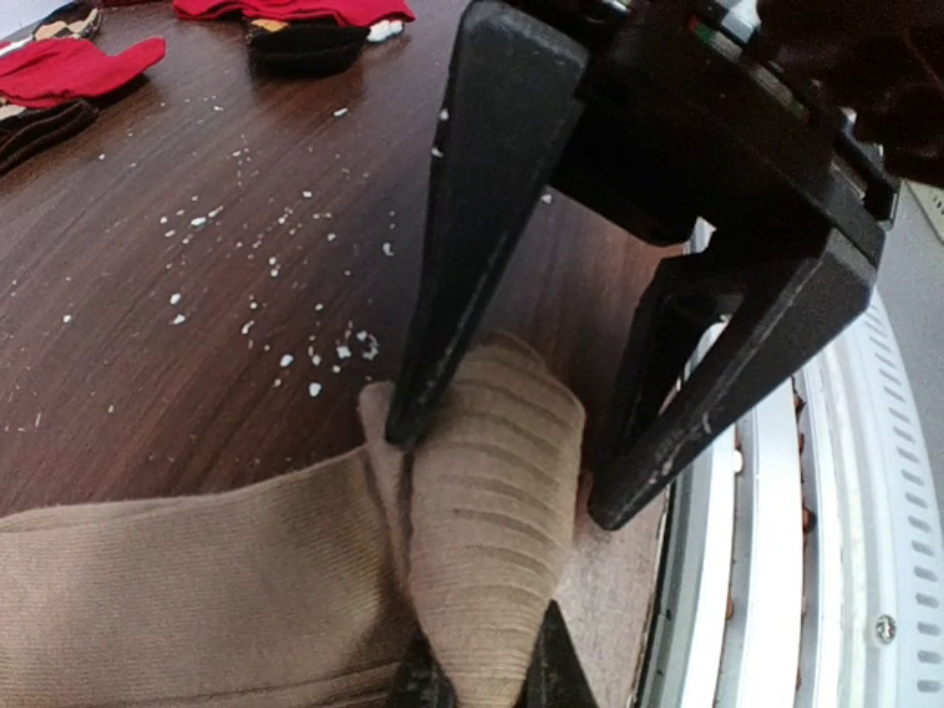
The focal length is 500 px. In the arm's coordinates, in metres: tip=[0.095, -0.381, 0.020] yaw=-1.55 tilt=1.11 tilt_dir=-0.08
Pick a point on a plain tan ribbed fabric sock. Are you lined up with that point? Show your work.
Plain tan ribbed fabric sock: pixel (254, 596)
Going straight down, the gripper lands at: (490, 622)
Error right in the image ≈ -0.051 m
Error up in the image ≈ 0.000 m
Image right, in the arm's axes = (cos(yaw), sin(yaw)) = (cos(-1.55), sin(-1.55)) = (0.021, -1.000)
Image up, in the arm's axes = (-sin(yaw), cos(yaw)) = (1.000, 0.021)
Move = error right * image right + error up * image up = -0.051 * (0.021, -1.000) + 0.000 * (1.000, 0.021) = (-0.001, 0.051) m
Target = tip + move = (0.095, -0.381) + (-0.001, 0.051) = (0.094, -0.330) m
Distance to move = sqrt((-0.001)^2 + 0.051^2) = 0.051 m
Lined up (within 0.02 m)? 0.051 >= 0.02, so no
